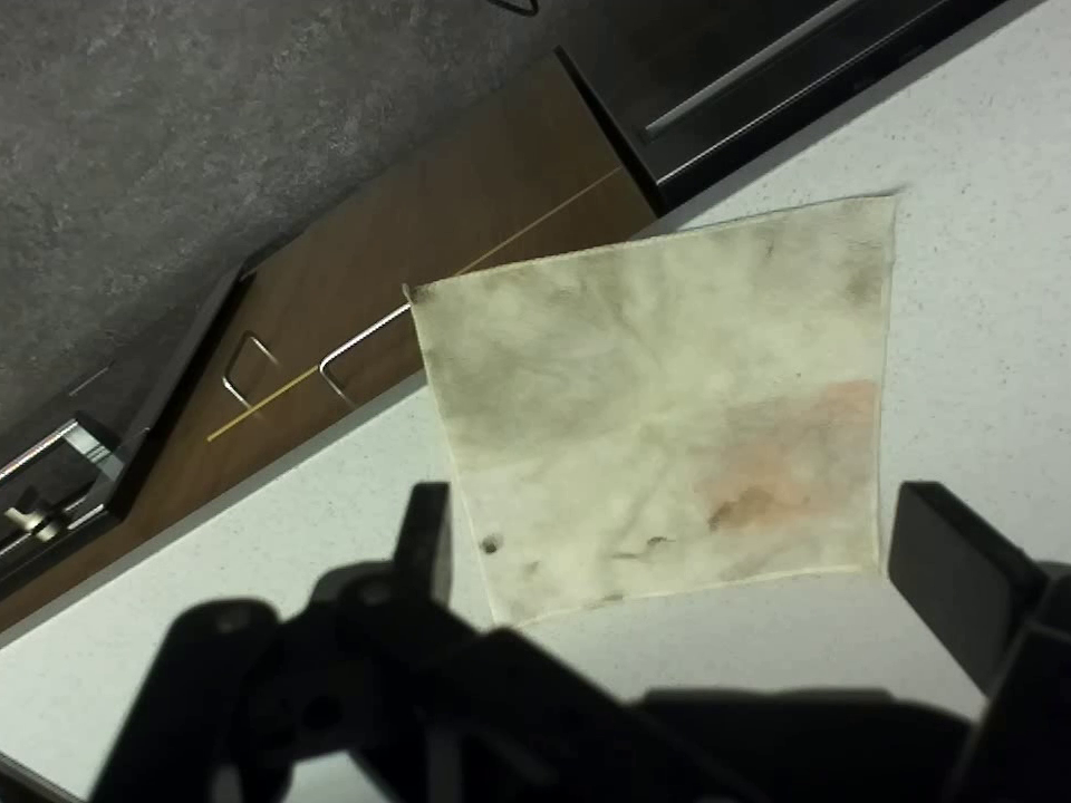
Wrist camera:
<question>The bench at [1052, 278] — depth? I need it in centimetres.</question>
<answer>The bench at [1052, 278] sits about 50.7 cm away.</answer>
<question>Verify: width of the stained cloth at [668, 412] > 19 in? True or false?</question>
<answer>False.</answer>
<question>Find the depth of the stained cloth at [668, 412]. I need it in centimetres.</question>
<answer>Maybe 54.6 cm.</answer>
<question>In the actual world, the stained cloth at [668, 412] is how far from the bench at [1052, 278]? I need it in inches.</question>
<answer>The distance is about 9.7 in.</answer>
